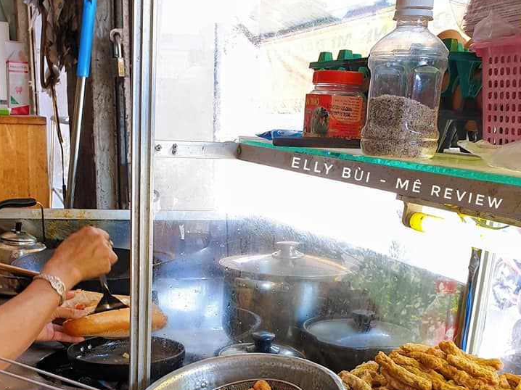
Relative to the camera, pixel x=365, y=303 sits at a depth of 1.69 meters.
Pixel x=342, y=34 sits 1.63 meters from the camera.
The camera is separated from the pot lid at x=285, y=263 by 1.72 meters.
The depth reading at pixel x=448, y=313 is 1.73 meters.
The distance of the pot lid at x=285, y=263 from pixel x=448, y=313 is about 0.31 meters.
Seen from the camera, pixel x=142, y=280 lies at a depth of 1.54 meters.
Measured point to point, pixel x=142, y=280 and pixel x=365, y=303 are 0.42 meters apart.
